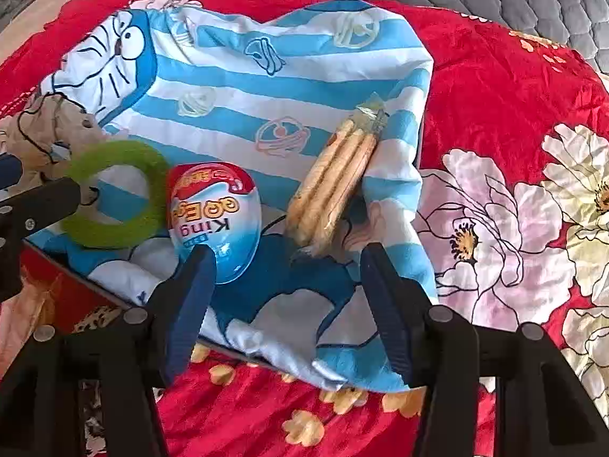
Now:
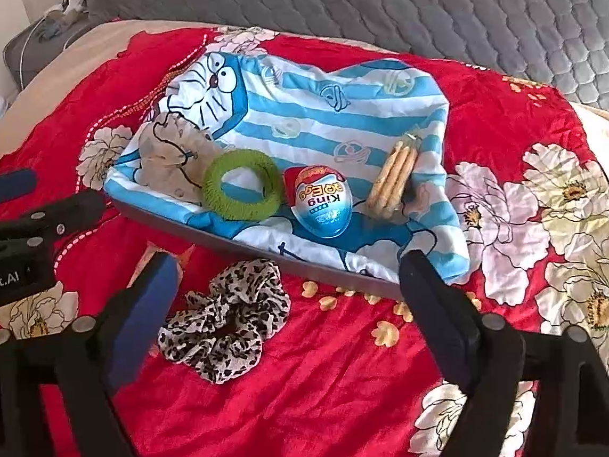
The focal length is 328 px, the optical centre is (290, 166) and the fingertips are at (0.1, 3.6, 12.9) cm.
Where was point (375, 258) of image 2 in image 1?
[281, 331]
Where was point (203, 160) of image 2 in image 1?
[73, 158]
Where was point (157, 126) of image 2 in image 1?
[25, 116]
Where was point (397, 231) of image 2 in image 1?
[329, 277]
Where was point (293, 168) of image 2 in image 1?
[183, 165]
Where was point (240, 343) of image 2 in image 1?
[96, 420]
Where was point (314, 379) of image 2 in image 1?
out of view
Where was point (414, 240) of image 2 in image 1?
[354, 299]
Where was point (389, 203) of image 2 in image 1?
[316, 233]
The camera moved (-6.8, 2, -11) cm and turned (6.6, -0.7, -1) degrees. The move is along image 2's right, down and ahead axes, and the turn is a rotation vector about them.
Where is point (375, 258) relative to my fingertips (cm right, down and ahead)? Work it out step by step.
In image 1: (281, 331)
Lens distortion: noticeable, but triangulation still works here
Corrected for the turn = (281, 331) rotated by (-6.6, 0.7, 1) degrees = (281, 381)
Parallax in y = 381 - 258 = 123 px
Pixels from centre = 381 - 166 = 215 px
Depth = (focal length * move down - pixels from centre * move ahead) / parallax = (328 * 2 - 215 * (-11)) / 123 = (656 - (-2365)) / 123 = 3021 / 123 = 24.6 cm
Right of the camera ~ 6.7 cm
Down from the camera ~ 7.3 cm
Offset = (right, down, depth) - fingertips = (6.7, 7.3, 24.6) - (0.1, 3.6, 12.9) = (6.6, 3.7, 11.7) cm
Between the fingers? no
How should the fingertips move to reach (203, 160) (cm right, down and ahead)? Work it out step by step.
In image 1: (73, 158)
Lens distortion: too large to triangulate
Depth by eye ~ 29.9 cm
Right of the camera ~ -8.1 cm
Down from the camera ~ -0.5 cm
Offset = (right, down, depth) - fingertips = (-8.1, -0.5, 29.9) - (0.1, 3.6, 12.9) = (-8.2, -4.1, 17.0) cm
Between the fingers? no
